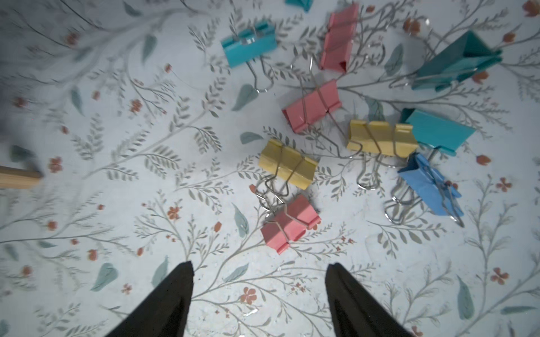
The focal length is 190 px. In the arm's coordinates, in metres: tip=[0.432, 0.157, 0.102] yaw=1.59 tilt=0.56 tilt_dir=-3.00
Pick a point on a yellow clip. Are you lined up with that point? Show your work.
Yellow clip: pixel (302, 176)
Going straight down, the gripper lands at: (269, 233)
Gap right in the image ≈ 0.029 m
Gap up in the image ≈ 0.048 m
Image right, in the arm's axes = (cos(yaw), sin(yaw)) = (cos(1.59), sin(1.59)) = (-0.019, 1.000)
Image up, in the arm's axes = (-sin(yaw), cos(yaw)) = (-1.000, -0.019)
Move = gap right * image right + gap up * image up = 0.029 * (-0.019, 1.000) + 0.048 * (-1.000, -0.019) = (-0.049, 0.028) m
Goal = tip + move = (0.432, 0.157) + (-0.049, 0.028) = (0.383, 0.185) m
Distance to move = sqrt((-0.049)^2 + 0.028^2) = 0.056 m
Lined up (within 0.02 m)? 0.056 >= 0.02, so no
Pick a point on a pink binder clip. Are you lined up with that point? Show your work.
Pink binder clip: pixel (297, 218)
Going straight down, the gripper lands at: (269, 233)
Gap right in the image ≈ 0.024 m
Gap up in the image ≈ 0.014 m
Image right, in the arm's axes = (cos(yaw), sin(yaw)) = (cos(1.59), sin(1.59)) = (-0.019, 1.000)
Image up, in the arm's axes = (-sin(yaw), cos(yaw)) = (-1.000, -0.019)
Move = gap right * image right + gap up * image up = 0.024 * (-0.019, 1.000) + 0.014 * (-1.000, -0.019) = (-0.014, 0.024) m
Goal = tip + move = (0.432, 0.157) + (-0.014, 0.024) = (0.418, 0.181) m
Distance to move = sqrt((-0.014)^2 + 0.024^2) = 0.028 m
Lined up (within 0.02 m)? 0.028 >= 0.02, so no
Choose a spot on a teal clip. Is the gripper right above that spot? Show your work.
Teal clip: pixel (436, 131)
Going straight down, the gripper lands at: (269, 233)
Gap right in the image ≈ 0.146 m
Gap up in the image ≈ 0.085 m
Image right, in the arm's axes = (cos(yaw), sin(yaw)) = (cos(1.59), sin(1.59)) = (-0.019, 1.000)
Image up, in the arm's axes = (-sin(yaw), cos(yaw)) = (-1.000, -0.019)
Move = gap right * image right + gap up * image up = 0.146 * (-0.019, 1.000) + 0.085 * (-1.000, -0.019) = (-0.088, 0.144) m
Goal = tip + move = (0.432, 0.157) + (-0.088, 0.144) = (0.344, 0.301) m
Distance to move = sqrt((-0.088)^2 + 0.144^2) = 0.169 m
Lined up (within 0.02 m)? 0.169 >= 0.02, so no
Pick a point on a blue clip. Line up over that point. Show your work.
Blue clip: pixel (422, 177)
Going straight down, the gripper lands at: (269, 233)
Gap right in the image ≈ 0.126 m
Gap up in the image ≈ 0.048 m
Image right, in the arm's axes = (cos(yaw), sin(yaw)) = (cos(1.59), sin(1.59)) = (-0.019, 1.000)
Image up, in the arm's axes = (-sin(yaw), cos(yaw)) = (-1.000, -0.019)
Move = gap right * image right + gap up * image up = 0.126 * (-0.019, 1.000) + 0.048 * (-1.000, -0.019) = (-0.050, 0.125) m
Goal = tip + move = (0.432, 0.157) + (-0.050, 0.125) = (0.382, 0.282) m
Distance to move = sqrt((-0.050)^2 + 0.125^2) = 0.135 m
Lined up to begin with (within 0.02 m)? 0.135 >= 0.02, so no
